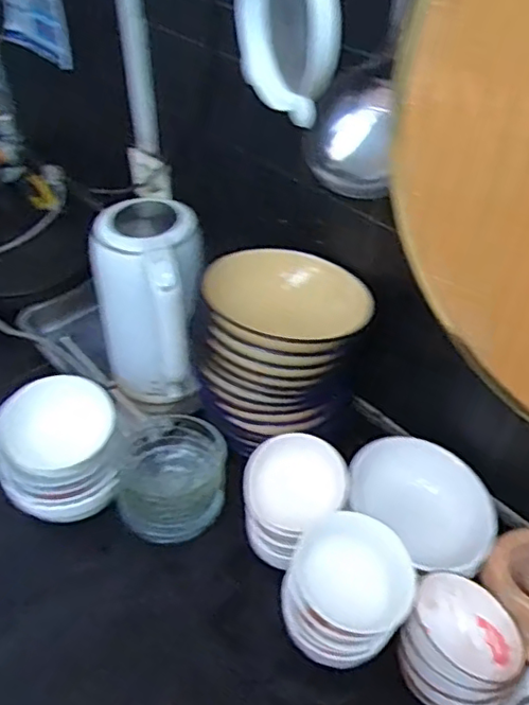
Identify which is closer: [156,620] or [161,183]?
[156,620]

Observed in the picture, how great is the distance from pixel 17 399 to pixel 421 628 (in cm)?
50.4

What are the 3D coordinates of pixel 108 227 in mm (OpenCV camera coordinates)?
(-202, -162, 813)

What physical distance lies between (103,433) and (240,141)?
392mm

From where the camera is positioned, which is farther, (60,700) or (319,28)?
(60,700)

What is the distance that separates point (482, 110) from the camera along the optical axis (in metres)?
0.360

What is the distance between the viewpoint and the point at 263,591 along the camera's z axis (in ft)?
2.456

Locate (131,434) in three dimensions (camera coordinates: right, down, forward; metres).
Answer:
(-0.158, 0.097, 0.753)

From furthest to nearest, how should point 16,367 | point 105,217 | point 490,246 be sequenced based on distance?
1. point 16,367
2. point 105,217
3. point 490,246

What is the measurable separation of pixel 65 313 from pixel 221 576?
52.2 centimetres

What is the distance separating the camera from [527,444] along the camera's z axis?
0.742 metres

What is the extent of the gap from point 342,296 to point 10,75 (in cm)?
97.8

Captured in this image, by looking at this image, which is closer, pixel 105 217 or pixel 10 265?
pixel 105 217

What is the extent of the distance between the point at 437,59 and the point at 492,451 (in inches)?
20.56

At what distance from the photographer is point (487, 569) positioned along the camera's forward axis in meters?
0.678

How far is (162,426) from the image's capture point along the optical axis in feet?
2.591

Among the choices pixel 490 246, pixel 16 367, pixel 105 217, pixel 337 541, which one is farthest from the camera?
pixel 16 367

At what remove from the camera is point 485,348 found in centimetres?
46.1

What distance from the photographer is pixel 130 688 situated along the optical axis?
2.445 feet

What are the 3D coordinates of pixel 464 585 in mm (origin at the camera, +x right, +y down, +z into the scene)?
(201, 234, 654)

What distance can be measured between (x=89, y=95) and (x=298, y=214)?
0.565m

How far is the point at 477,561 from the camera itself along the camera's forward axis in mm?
694

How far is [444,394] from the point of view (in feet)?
2.608
